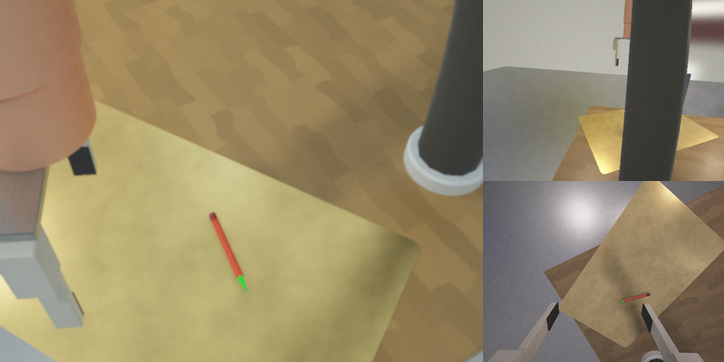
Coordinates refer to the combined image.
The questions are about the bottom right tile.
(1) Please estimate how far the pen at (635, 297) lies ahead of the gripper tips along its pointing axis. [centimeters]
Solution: 19 centimeters.
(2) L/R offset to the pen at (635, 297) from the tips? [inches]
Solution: 4 inches right.
